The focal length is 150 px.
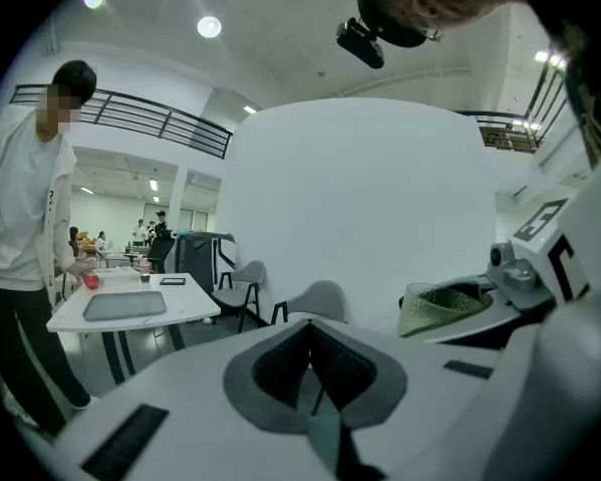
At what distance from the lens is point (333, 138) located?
1.315 m

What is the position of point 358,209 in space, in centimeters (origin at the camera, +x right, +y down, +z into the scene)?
(44.6, -24.2, 110.8)

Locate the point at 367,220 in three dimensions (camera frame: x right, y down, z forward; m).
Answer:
(0.497, -0.152, 1.059)

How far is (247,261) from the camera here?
196.1 centimetres

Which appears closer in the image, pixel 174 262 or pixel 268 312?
pixel 268 312

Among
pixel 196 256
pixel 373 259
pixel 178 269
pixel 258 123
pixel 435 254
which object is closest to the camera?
pixel 435 254

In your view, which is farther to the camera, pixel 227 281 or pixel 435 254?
pixel 227 281

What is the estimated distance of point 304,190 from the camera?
1.467 metres

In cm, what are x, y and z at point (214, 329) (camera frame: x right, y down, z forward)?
(-102.8, 104.2, 150.0)

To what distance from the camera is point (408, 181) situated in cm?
88.6

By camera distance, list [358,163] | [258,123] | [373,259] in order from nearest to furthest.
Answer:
1. [373,259]
2. [358,163]
3. [258,123]

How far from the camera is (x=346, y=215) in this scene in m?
1.169

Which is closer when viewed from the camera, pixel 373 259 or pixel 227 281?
pixel 373 259

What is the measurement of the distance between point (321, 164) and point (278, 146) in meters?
0.861

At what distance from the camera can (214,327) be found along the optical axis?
1543 mm

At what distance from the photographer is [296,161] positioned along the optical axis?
1.590 meters

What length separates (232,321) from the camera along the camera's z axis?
1749 millimetres

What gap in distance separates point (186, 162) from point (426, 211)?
379.3cm

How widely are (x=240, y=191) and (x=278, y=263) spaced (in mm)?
1466

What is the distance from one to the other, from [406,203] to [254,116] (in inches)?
126.72

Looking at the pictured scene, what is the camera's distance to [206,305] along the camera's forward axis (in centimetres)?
58.1

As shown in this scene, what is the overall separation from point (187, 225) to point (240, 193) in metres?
5.836

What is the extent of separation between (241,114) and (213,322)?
525.0 cm
